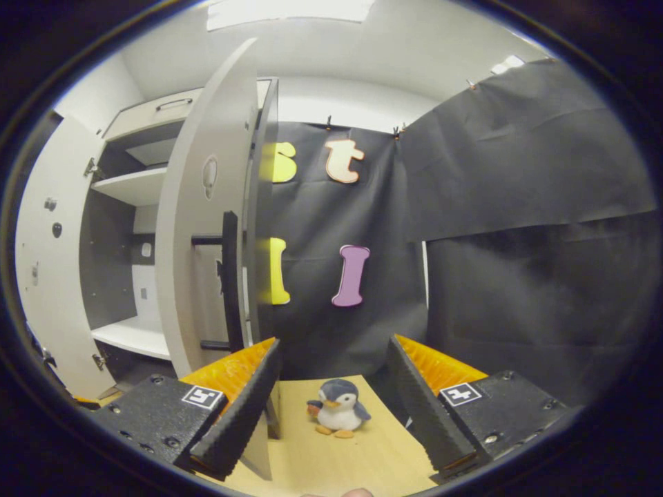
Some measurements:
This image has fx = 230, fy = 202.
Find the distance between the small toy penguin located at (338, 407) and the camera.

16.7 inches, roughly.

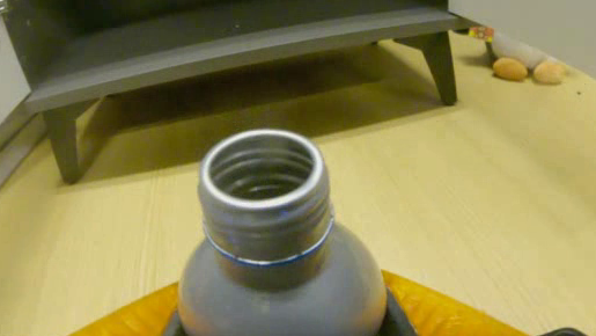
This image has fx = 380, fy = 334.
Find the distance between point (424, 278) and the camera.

9.5 inches, roughly.

